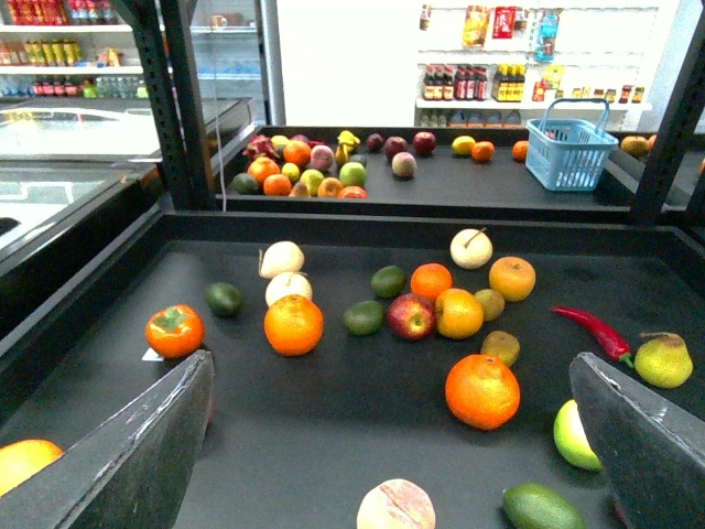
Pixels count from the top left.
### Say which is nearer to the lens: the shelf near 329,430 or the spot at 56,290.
It's the shelf near 329,430.

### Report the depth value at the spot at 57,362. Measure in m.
About 0.722 metres.

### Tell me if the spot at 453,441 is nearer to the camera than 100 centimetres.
yes

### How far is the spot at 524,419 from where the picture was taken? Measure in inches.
That's 24.5 inches.

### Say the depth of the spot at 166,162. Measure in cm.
103.2 centimetres, roughly.

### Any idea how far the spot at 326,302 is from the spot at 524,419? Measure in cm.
About 41.4 centimetres.

